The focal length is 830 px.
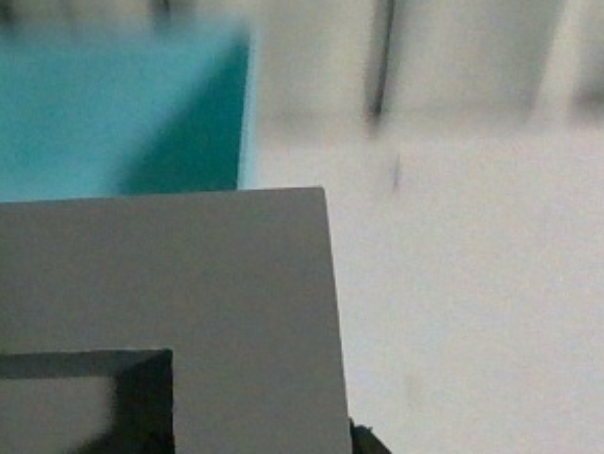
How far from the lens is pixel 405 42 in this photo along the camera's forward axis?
45.4 centimetres

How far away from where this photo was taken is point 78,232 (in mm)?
95

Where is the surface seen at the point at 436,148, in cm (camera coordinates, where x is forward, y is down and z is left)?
(52.4, -4.7, -7.9)

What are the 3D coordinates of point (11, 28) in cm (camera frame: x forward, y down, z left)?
(44.3, -11.0, 16.0)

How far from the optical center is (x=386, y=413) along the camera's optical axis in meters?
0.41

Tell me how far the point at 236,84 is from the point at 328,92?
0.231 ft

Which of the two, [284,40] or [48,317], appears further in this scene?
[284,40]

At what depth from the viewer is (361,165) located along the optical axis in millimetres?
521

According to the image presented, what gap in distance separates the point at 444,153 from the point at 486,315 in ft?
0.39

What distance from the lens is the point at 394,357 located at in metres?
0.43

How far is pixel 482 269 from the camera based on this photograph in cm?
46.9

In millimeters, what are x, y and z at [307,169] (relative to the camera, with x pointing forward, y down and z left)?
(520, -35, -2)

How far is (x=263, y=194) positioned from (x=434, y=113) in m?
0.41

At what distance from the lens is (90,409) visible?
3.90 inches

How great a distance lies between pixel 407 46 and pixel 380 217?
9.7cm

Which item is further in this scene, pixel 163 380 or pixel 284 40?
pixel 284 40

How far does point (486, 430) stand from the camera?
407mm

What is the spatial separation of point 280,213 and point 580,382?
0.36 meters

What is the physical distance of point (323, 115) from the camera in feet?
1.64

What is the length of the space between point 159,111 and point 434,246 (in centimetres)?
16.9
